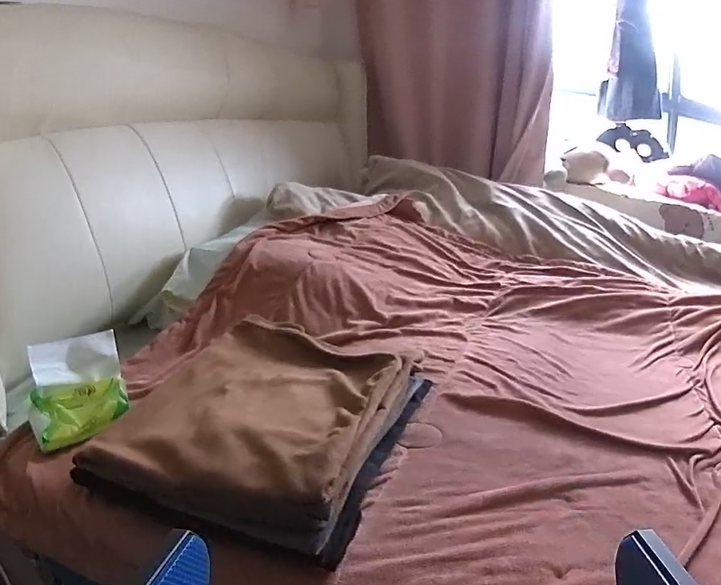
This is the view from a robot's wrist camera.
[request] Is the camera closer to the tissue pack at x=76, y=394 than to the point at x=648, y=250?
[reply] Yep.
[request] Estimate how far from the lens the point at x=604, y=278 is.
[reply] Close to 109.7 cm.
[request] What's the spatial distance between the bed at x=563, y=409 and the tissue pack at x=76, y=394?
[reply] Roughly 63.0 cm in a straight line.
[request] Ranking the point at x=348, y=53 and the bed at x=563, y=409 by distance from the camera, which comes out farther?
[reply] That would be the point at x=348, y=53.
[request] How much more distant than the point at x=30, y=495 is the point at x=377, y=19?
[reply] 135.9 cm behind.
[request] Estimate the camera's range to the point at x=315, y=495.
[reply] I'd say 33.4 cm.
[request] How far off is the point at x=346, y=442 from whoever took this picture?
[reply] The camera is 38.2 cm from the point at x=346, y=442.
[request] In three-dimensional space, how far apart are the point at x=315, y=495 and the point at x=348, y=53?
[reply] About 203.9 cm apart.
